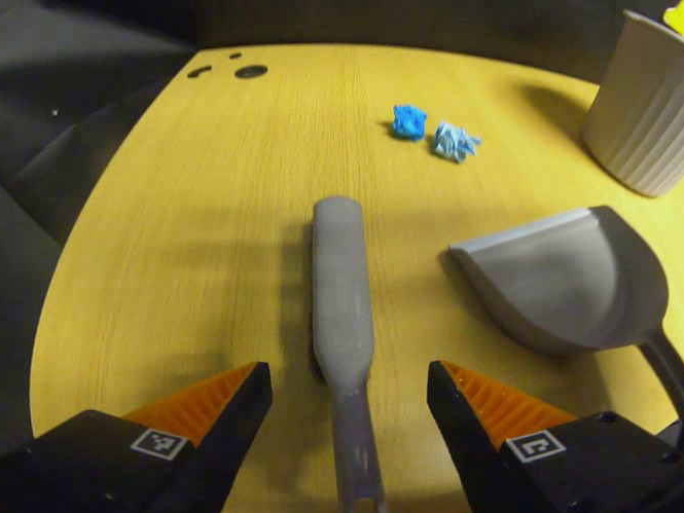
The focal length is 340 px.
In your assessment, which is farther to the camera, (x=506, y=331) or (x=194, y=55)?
(x=194, y=55)

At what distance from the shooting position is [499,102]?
1.295 ft

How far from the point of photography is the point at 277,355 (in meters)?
0.213

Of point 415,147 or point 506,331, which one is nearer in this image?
point 506,331

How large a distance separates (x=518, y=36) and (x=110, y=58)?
0.734 metres

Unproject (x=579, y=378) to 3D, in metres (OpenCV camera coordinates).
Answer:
(0.187, 0.119, 0.196)

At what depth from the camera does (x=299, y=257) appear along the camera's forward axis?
0.255 m

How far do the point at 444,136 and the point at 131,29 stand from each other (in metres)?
0.554

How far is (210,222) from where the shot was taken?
0.269m

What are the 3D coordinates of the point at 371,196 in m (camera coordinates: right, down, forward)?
(0.027, -0.061, 0.294)

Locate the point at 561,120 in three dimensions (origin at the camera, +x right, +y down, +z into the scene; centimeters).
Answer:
(33.7, -22.5, 38.0)

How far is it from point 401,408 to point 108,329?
0.749ft

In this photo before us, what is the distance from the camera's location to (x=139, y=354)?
203 mm

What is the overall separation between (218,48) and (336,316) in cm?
59.9

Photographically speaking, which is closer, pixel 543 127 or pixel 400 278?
pixel 400 278

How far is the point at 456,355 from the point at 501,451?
14.5 centimetres

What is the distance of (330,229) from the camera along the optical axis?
216mm

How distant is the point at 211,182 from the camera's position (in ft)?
0.966

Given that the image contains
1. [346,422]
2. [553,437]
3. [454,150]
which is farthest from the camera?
[454,150]

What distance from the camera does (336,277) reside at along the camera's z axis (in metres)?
0.196

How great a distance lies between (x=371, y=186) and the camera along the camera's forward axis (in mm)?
300

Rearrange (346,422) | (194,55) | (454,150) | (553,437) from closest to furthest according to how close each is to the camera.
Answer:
(553,437)
(346,422)
(454,150)
(194,55)

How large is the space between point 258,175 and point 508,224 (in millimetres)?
245
